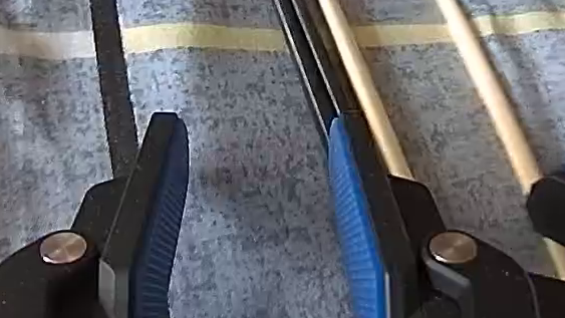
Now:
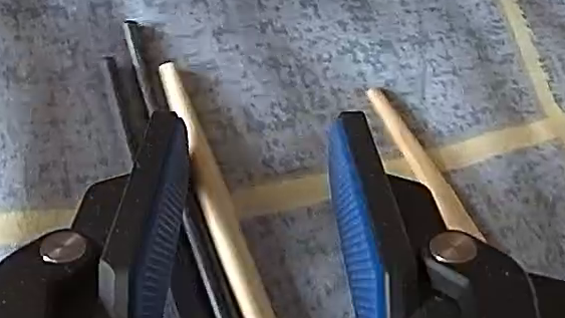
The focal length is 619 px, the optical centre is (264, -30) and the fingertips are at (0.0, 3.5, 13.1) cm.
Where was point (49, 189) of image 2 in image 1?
[211, 10]
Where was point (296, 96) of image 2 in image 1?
out of view
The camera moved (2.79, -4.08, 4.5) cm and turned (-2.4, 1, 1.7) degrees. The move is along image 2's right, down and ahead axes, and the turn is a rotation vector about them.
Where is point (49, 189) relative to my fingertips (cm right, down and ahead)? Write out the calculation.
Same point in image 1: (211, 10)
Lens distortion: too large to triangulate
Depth ≈ 11.7 cm
Right of the camera ≈ -4.4 cm
Down from the camera ≈ 4.5 cm
From the fingertips = (right, down, depth) − fingertips = (-4.4, 4.5, 11.7) − (0.0, 3.5, 13.1) = (-4.4, 1.0, -1.4) cm
Between the fingers? maybe
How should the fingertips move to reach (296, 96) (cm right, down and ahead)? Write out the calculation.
Same point in image 1: out of view, so can't triangulate
Depth ≈ 14.9 cm
Right of the camera = (x − centre x) × depth ÷ focal length = (296 − 264) × 14.9 ÷ 619 = 0.8 cm
Down from the camera = (y − centre y) × depth ÷ focal length = (96 − (-30)) × 14.9 ÷ 619 = 3.0 cm
From the fingertips = (right, down, depth) − fingertips = (0.8, 3.0, 14.9) − (0.0, 3.5, 13.1) = (0.8, -0.5, 1.8) cm
Between the fingers? no
